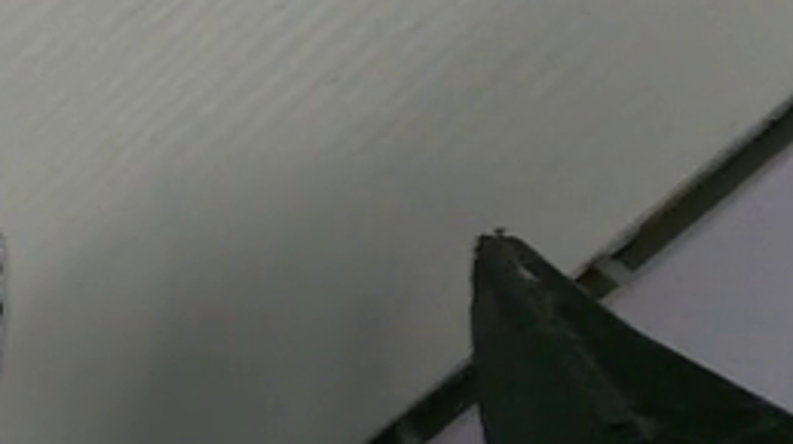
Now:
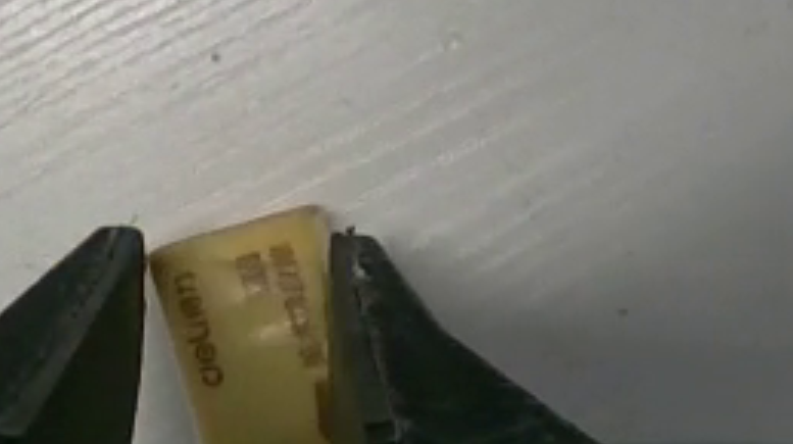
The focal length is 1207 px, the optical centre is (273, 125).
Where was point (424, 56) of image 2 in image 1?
out of view
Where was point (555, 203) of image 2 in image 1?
out of view
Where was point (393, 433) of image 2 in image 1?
on the gripper
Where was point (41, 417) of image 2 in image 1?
on the gripper
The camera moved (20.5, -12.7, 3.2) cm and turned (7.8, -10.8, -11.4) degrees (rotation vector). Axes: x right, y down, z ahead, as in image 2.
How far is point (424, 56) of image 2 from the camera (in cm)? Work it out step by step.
In image 1: out of view, so can't triangulate
Depth: about 15.8 cm
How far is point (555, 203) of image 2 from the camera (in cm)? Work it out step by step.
In image 1: out of view, so can't triangulate
Depth: about 15.6 cm
